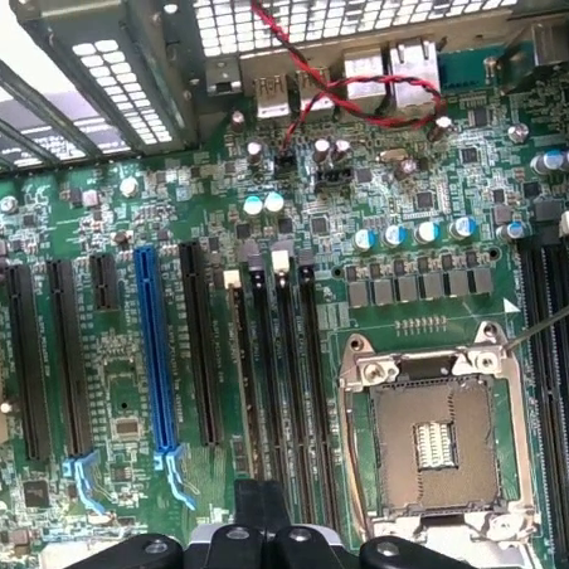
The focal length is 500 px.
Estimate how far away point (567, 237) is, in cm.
19.7
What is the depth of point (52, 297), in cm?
22.2
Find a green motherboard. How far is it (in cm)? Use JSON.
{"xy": [131, 378], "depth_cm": 22.9}
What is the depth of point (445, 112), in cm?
21.3
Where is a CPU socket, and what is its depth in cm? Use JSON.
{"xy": [439, 441], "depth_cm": 21.4}
